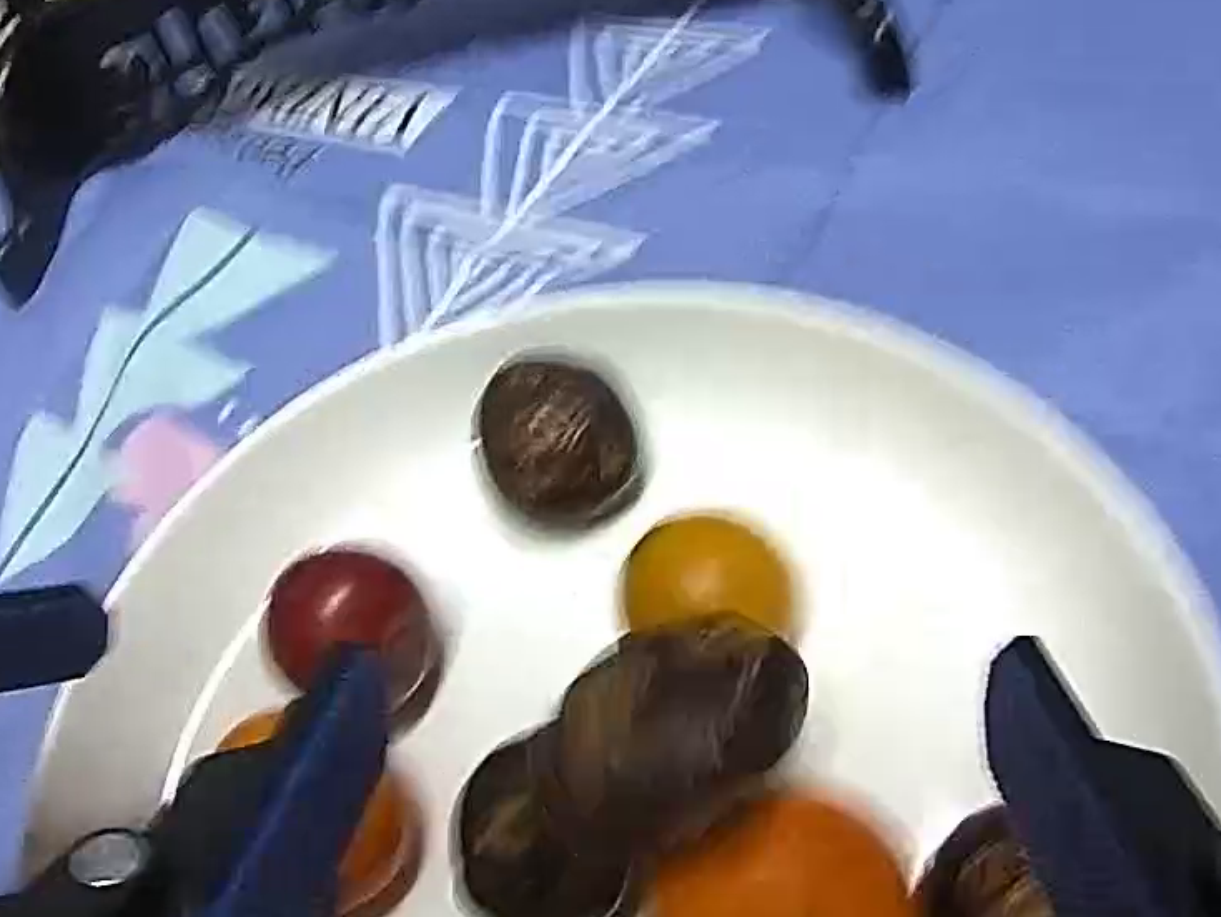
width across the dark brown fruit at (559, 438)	3.6 cm
